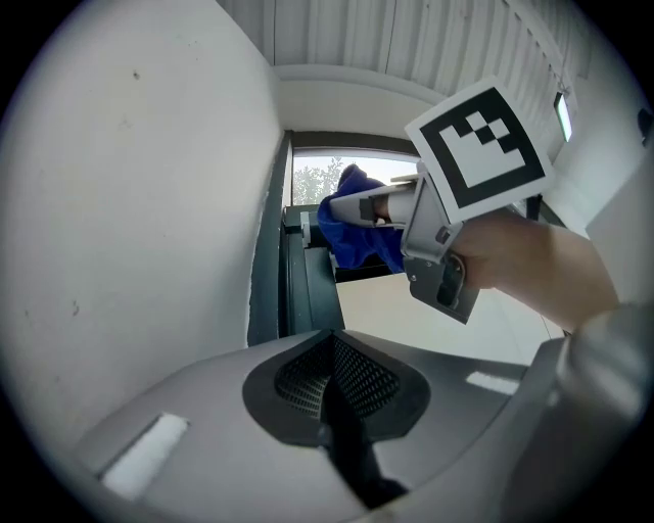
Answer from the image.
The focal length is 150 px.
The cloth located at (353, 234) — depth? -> 0.164m or so.
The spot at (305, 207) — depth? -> 0.272m or so.
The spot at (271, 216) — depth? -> 0.232m or so.
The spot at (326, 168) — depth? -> 0.790m or so.
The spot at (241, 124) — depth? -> 0.145m or so.
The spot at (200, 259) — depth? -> 0.082m or so.
